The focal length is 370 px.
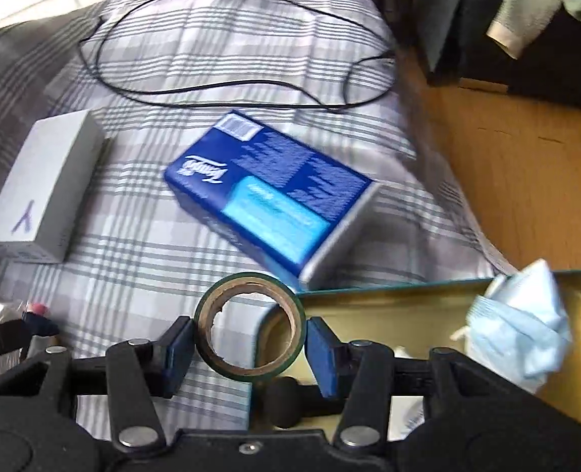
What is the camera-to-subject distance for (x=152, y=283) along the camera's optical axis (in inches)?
12.82

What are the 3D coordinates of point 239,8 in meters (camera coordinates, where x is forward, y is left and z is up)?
(0.498, 0.070, 0.347)

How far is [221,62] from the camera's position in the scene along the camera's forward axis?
0.47 metres

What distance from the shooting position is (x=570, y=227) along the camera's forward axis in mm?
720

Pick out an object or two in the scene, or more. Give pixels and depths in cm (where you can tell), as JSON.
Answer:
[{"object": "crumpled blue mask", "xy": [520, 323], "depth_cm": 22.1}, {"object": "plaid cloth", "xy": [157, 272], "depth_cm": 33.1}, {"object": "green tape roll", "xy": [250, 326]}, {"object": "black cable", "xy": [227, 101]}, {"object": "blue tissue pack", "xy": [273, 197], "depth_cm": 28.3}, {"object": "white phone box", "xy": [46, 192], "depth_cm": 33.0}]

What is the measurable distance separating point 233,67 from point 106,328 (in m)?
0.35

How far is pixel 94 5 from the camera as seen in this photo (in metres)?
0.56

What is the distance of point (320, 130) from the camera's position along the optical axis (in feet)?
1.21

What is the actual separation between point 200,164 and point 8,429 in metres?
0.28

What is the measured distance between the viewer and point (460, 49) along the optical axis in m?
0.84

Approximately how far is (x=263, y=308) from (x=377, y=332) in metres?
0.09

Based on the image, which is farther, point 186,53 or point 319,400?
point 186,53

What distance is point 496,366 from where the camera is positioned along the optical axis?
0.735ft

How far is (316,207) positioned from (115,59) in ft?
1.45

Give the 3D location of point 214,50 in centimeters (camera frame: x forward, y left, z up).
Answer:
(47.8, 10.1, 26.0)

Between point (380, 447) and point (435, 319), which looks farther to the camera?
point (435, 319)

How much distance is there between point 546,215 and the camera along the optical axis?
74.2 centimetres

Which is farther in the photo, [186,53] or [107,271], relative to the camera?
[186,53]
